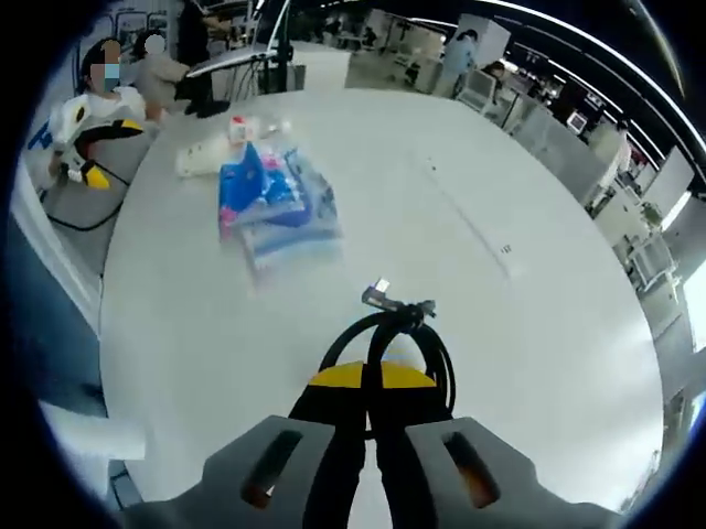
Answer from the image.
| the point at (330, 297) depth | 0.23 metres |
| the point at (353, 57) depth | 3.53 metres |
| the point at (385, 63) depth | 3.54 metres |
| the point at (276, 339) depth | 0.20 metres |
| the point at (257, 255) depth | 0.21 metres |
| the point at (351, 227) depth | 0.29 metres |
